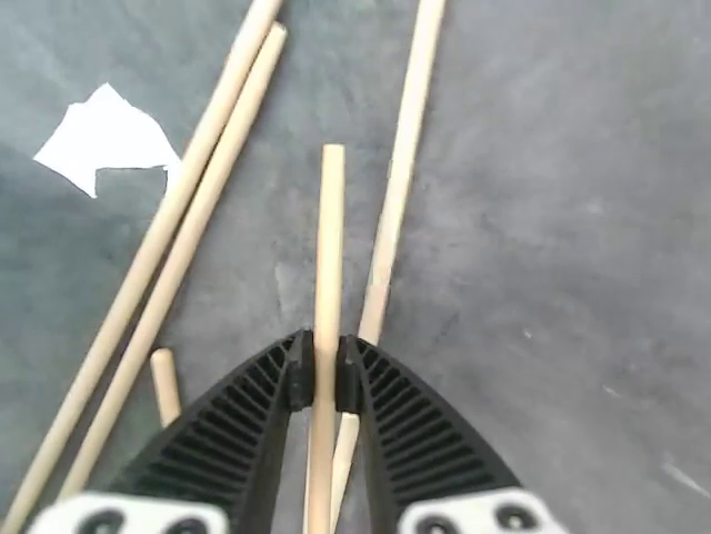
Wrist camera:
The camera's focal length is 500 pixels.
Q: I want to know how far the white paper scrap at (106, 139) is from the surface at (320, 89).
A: 64 mm
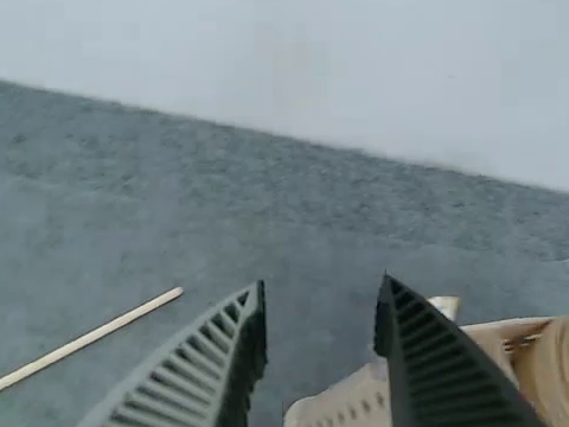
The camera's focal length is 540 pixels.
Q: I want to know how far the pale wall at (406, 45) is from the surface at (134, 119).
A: 216 mm
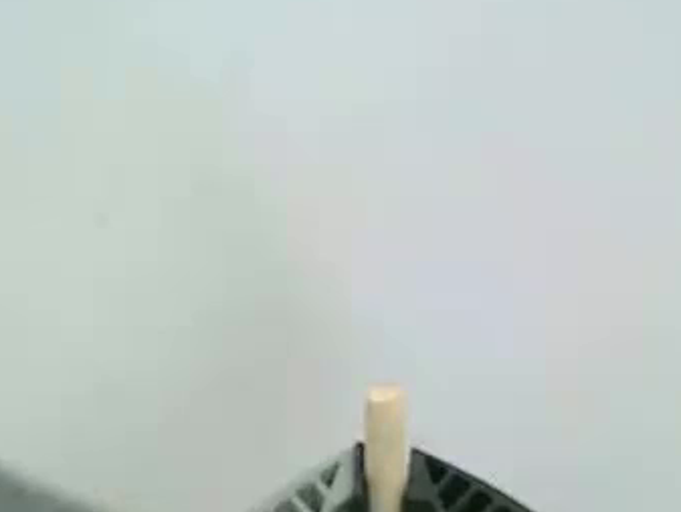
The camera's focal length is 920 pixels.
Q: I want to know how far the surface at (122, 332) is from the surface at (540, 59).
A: 207 mm
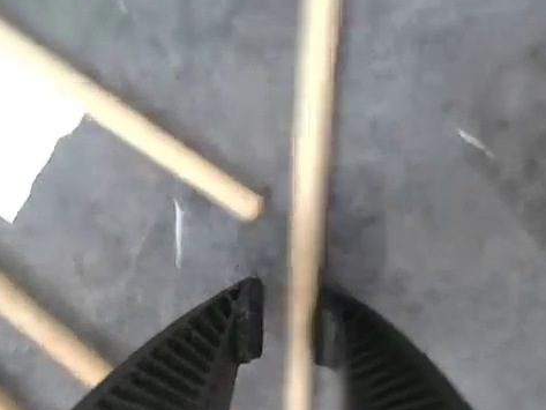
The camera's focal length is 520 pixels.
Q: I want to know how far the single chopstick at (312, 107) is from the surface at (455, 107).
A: 30 mm
